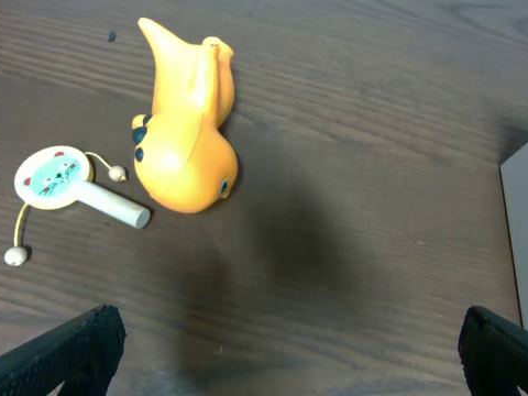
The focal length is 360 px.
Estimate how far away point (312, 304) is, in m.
0.248
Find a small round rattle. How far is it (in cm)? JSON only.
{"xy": [55, 174], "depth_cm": 25.6}
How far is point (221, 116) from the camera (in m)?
0.268
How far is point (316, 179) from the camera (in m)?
0.295
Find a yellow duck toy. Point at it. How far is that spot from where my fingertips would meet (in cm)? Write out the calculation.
Where the fingertips would meet: pixel (282, 324), depth ≈ 9.5 cm
Yellow duck toy: pixel (185, 153), depth ≈ 21.6 cm
Ahead = object depth - fingertip depth = 21.6 - 9.5 = 12.1 cm
Right of the fingertips ≈ -6.0 cm
Down from the fingertips ≈ -6.1 cm
Total distance = sqrt(ahead^2 + right^2 + down^2) = sqrt(12.1^2 + (-6.0)^2 + (-6.1)^2) = 14.8 cm
